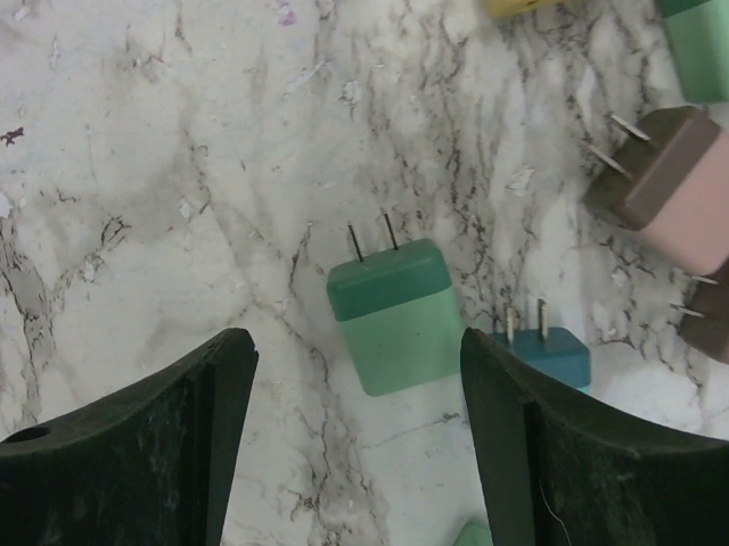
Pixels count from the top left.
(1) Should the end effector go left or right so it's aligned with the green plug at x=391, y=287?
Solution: right
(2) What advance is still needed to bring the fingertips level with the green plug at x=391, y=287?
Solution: 0.8 inches
